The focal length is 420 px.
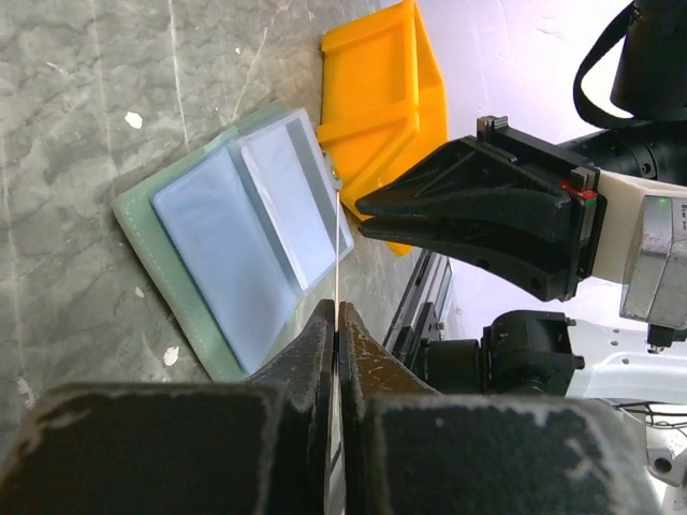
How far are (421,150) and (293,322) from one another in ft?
0.738

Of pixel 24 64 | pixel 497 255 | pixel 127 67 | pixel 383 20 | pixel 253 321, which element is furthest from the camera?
pixel 383 20

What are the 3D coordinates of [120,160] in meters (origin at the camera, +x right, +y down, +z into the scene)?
(-0.084, -0.038, 0.157)

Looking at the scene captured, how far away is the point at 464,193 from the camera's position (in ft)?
0.753

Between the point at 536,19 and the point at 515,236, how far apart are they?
1.478 feet

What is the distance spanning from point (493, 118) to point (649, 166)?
0.295 ft

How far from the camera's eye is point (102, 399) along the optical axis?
0.113 feet

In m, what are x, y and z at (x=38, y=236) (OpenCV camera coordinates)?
(-0.093, -0.007, 0.127)

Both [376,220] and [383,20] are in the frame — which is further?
[383,20]

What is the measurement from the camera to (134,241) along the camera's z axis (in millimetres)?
152

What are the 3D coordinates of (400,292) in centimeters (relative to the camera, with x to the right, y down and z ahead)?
(6.3, 3.5, 45.4)

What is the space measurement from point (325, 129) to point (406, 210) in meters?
0.101

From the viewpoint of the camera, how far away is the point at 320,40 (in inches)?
13.69

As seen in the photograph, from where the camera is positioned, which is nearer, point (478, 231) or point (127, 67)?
point (127, 67)

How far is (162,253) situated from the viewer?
0.523ft

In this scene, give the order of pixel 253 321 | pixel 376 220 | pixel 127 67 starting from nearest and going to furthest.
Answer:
pixel 127 67 → pixel 253 321 → pixel 376 220

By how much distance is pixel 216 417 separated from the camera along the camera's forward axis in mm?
34

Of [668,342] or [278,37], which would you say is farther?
[278,37]

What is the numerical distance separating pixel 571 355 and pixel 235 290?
32.0 centimetres

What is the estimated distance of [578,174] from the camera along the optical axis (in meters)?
0.197

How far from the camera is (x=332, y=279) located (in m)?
0.305

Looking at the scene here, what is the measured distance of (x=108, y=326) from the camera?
0.474 ft

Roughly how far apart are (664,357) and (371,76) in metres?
0.343
